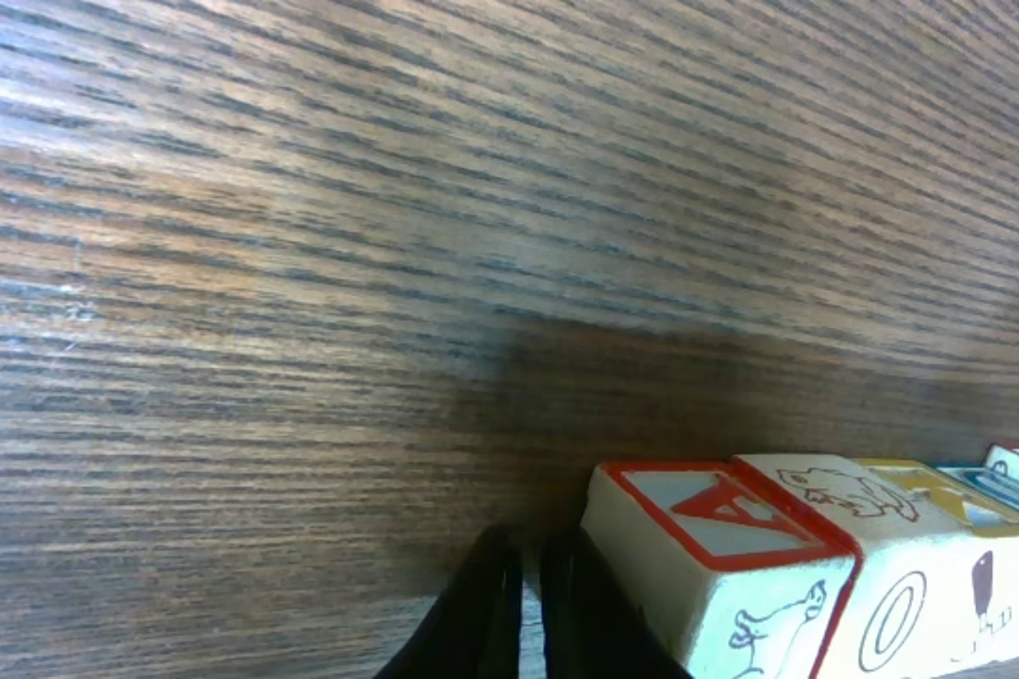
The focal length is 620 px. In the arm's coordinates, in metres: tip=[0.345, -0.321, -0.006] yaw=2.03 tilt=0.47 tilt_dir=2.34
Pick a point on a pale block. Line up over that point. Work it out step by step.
Pale block: at (733, 566)
Where the gripper would land: (524, 542)
Gap right in the image ≈ 0.015 m
Gap up in the image ≈ 0.010 m (measured parallel to the ground, though from here the point appears below the landing spot)
Image right, in the arm's axes = (cos(yaw), sin(yaw)) = (cos(2.03), sin(2.03)) = (-0.443, 0.896)
Image up, in the arm's axes = (-sin(yaw), cos(yaw)) = (-0.896, -0.443)
Move = gap right * image right + gap up * image up = 0.015 * (-0.443, 0.896) + 0.010 * (-0.896, -0.443) = (-0.016, 0.009) m
New position = tip + move = (0.345, -0.321) + (-0.016, 0.009) = (0.329, -0.312) m
Distance to move = sqrt((-0.016)^2 + 0.009^2) = 0.018 m
Lined up before moving (within 0.02 m)? 0.018 < 0.02, so yes
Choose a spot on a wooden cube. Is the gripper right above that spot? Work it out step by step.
Wooden cube: at (950, 585)
Where the gripper would land: (524, 542)
Gap right in the image ≈ 0.061 m
Gap up in the image ≈ -0.007 m
Image right, in the arm's axes = (cos(yaw), sin(yaw)) = (cos(2.03), sin(2.03)) = (-0.443, 0.896)
Image up, in the arm's axes = (-sin(yaw), cos(yaw)) = (-0.896, -0.443)
Move = gap right * image right + gap up * image up = 0.061 * (-0.443, 0.896) + (-0.007) * (-0.896, -0.443) = (-0.021, 0.058) m
New position = tip + move = (0.345, -0.321) + (-0.021, 0.058) = (0.324, -0.263) m
Distance to move = sqrt((-0.021)^2 + 0.058^2) = 0.062 m
Lined up (within 0.02 m)? 0.062 >= 0.02, so no
